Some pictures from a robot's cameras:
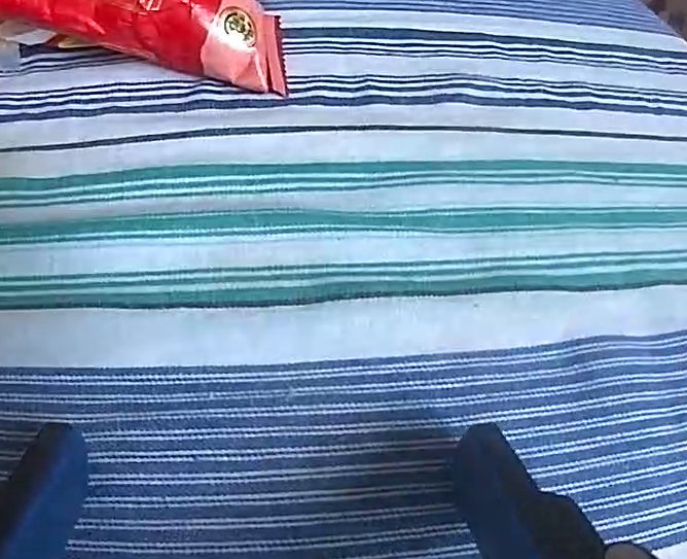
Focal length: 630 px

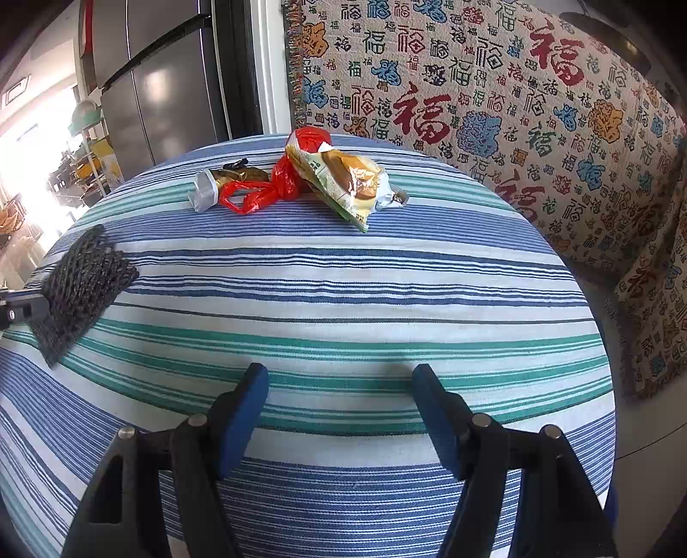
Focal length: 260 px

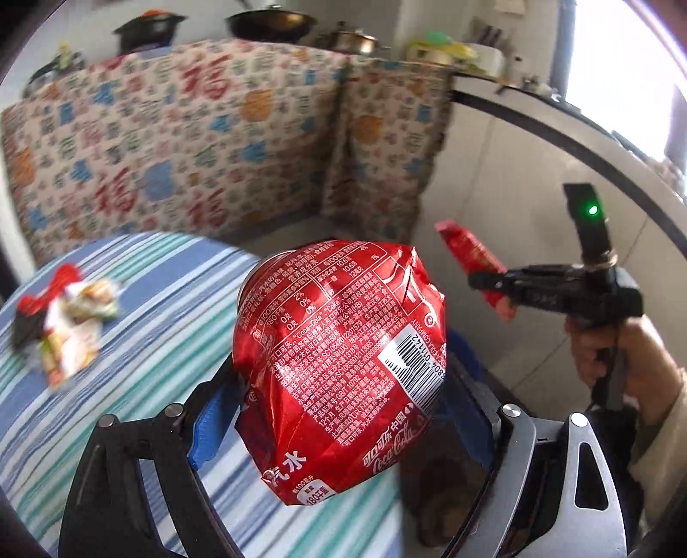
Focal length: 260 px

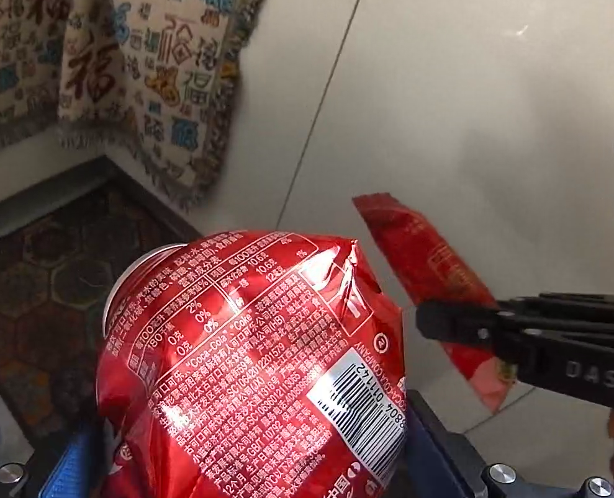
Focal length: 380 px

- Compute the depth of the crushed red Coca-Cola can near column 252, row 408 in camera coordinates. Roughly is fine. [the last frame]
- Approximately 0.08 metres.
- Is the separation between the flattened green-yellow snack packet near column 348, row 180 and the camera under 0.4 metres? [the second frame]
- Yes
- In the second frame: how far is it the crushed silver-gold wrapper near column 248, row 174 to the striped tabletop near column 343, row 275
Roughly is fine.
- Roughly 0.14 metres.
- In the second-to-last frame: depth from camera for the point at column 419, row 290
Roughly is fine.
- Roughly 0.10 metres.
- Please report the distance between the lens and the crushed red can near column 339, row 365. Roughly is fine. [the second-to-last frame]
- Approximately 0.08 metres.
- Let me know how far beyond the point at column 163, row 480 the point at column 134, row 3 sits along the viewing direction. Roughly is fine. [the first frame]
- It's 0.05 metres farther away.
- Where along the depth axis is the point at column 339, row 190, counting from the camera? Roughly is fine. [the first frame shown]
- Close to 0.17 metres.
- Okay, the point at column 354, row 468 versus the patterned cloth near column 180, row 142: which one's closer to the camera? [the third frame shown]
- Pretty sure it's the point at column 354, row 468.
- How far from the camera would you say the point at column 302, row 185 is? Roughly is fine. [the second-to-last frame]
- Estimated at 0.79 metres.
